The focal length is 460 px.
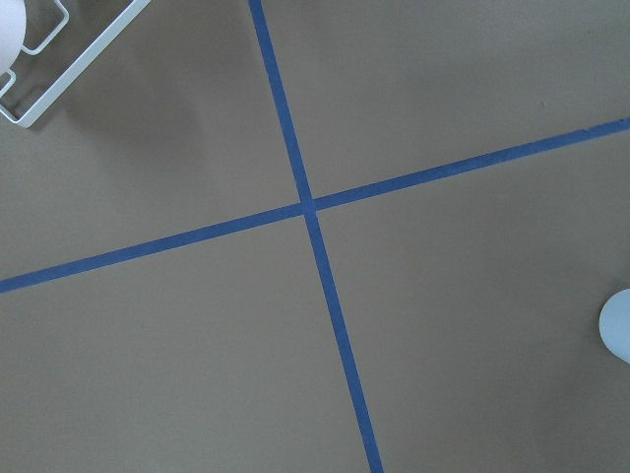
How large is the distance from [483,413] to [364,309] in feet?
0.41

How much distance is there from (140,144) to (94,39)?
0.286ft

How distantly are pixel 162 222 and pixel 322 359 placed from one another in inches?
6.64

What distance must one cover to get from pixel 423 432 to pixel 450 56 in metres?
0.30

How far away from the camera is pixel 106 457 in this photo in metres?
0.36

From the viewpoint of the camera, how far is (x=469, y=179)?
369mm

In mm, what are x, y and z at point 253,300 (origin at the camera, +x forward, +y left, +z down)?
(367, 50, 49)

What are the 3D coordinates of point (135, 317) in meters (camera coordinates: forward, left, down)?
(0.367, 0.144, 0.063)

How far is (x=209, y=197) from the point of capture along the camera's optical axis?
36.9cm

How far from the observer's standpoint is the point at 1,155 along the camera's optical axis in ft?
1.21

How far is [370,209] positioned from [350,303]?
0.252ft

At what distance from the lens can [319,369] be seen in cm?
36.6

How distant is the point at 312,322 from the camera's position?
1.204ft

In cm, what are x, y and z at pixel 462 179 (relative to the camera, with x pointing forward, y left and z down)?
(36.9, -11.8, -4.8)

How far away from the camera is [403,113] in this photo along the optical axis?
1.215ft

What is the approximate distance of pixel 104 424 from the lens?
0.36m

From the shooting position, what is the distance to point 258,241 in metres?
0.37

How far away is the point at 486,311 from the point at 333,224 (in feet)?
0.47
